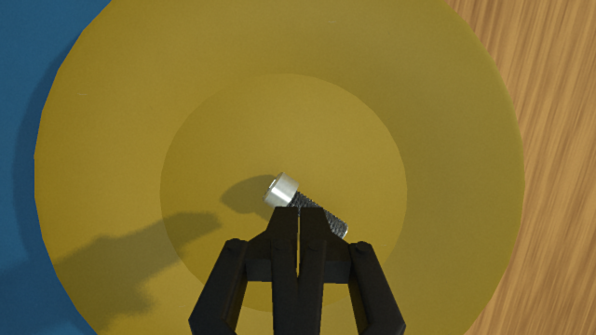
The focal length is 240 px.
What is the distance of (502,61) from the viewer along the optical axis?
13.0 cm

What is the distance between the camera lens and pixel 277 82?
127 millimetres

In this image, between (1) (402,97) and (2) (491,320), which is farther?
(2) (491,320)

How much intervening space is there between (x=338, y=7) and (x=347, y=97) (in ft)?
0.135

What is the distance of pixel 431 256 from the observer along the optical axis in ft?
0.446

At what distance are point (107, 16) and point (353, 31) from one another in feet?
0.366

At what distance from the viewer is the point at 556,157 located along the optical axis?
0.455ft

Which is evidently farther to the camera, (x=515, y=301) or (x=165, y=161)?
(x=515, y=301)

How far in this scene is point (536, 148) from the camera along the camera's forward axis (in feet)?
0.452

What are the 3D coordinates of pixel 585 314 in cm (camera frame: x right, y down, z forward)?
(18.5, 9.5, 15.4)

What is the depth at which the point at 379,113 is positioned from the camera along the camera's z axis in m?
0.129

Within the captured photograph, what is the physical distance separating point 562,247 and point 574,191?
0.036m

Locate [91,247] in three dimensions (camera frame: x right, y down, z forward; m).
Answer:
(-0.110, 0.043, 0.127)

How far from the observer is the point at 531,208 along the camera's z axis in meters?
0.143

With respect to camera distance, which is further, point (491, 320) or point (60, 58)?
point (491, 320)

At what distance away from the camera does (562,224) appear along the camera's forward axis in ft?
0.476

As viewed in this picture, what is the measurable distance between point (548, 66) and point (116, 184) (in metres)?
0.243

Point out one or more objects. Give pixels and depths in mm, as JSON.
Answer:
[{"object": "plate", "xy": [253, 107], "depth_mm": 128}, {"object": "bolt", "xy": [287, 194], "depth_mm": 117}]
